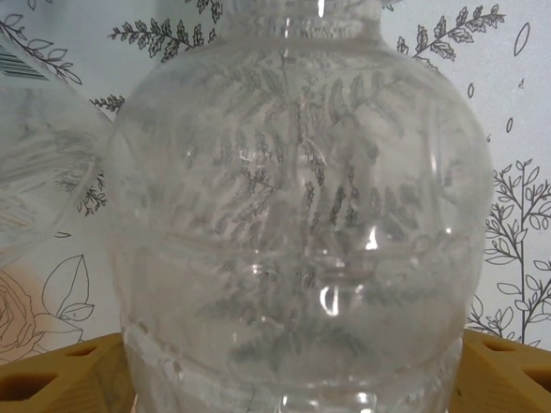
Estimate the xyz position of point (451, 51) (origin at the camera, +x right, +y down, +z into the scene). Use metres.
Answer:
(0.042, -0.037, 0.087)

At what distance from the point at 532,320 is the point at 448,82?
0.07 metres

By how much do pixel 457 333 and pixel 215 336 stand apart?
58 mm

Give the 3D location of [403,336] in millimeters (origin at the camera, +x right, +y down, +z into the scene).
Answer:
(27, 28, 78)

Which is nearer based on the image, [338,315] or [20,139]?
[338,315]

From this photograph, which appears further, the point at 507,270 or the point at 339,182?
the point at 507,270

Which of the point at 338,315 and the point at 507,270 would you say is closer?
the point at 338,315

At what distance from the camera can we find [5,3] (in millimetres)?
92

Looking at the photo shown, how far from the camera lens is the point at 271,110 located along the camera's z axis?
0.273 ft

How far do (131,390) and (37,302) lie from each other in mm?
52

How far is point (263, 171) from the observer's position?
8.3cm

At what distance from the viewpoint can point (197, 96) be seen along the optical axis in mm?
87

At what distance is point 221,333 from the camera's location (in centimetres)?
7.3

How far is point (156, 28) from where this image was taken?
9.1 cm

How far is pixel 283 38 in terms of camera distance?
0.277 feet

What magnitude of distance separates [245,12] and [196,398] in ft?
0.27

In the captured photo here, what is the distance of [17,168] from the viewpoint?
0.10 meters

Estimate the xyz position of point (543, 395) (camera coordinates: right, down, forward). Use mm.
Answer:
(44, 31, 59)

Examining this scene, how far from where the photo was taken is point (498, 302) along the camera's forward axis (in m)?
0.11

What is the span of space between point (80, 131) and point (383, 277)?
87mm

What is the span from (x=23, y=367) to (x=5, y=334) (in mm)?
65
